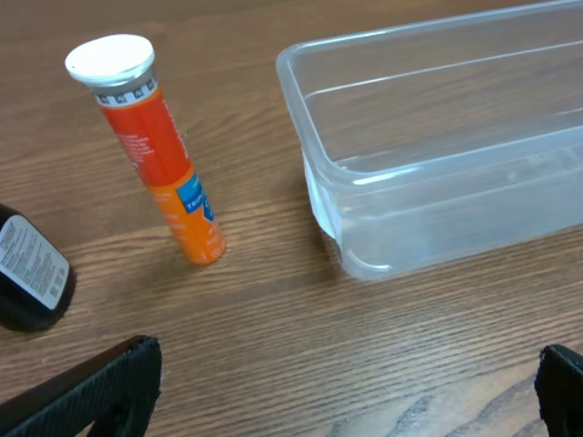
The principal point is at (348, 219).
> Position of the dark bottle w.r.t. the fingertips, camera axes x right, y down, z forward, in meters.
(-0.172, -0.006, 0.108)
